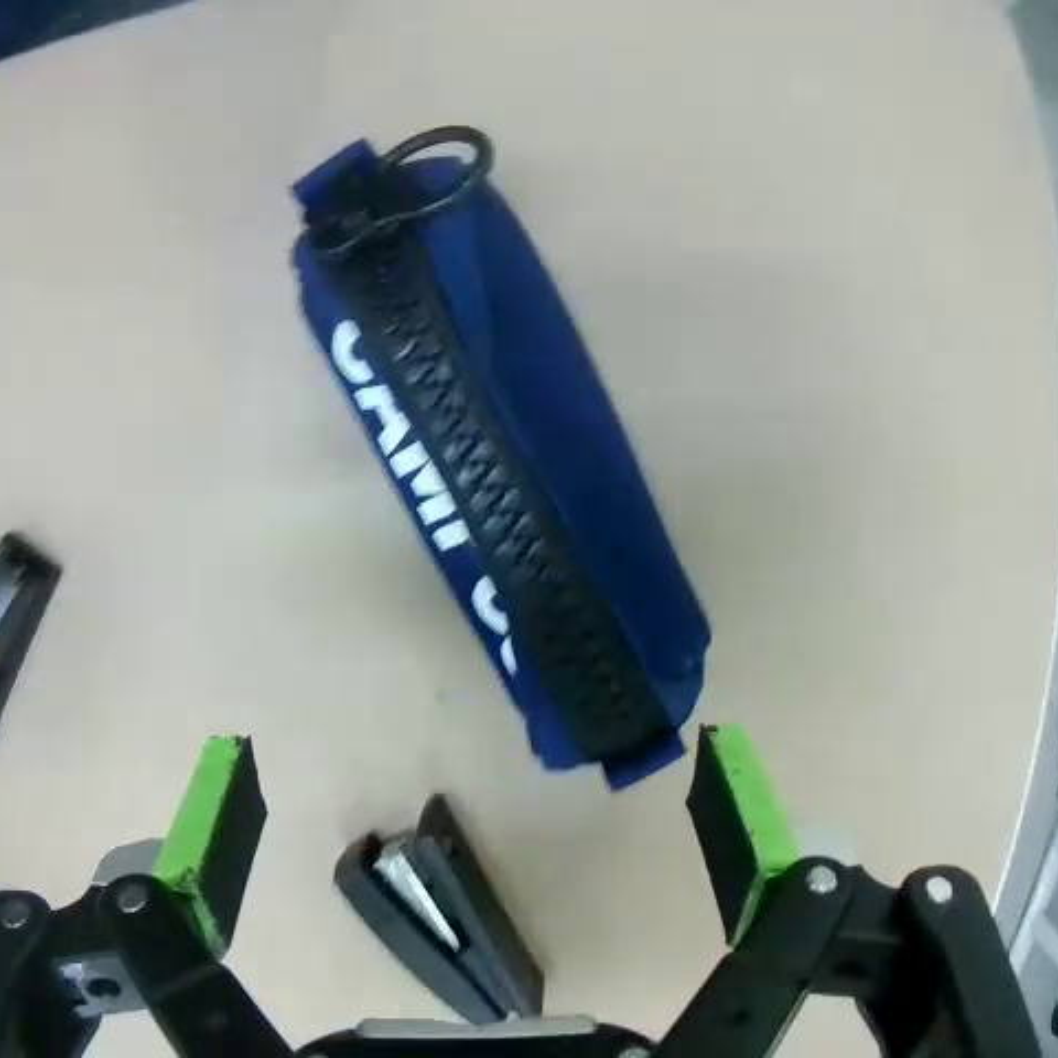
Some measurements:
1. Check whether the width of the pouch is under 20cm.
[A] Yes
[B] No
A
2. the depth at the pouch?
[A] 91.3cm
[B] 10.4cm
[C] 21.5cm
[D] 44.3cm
C
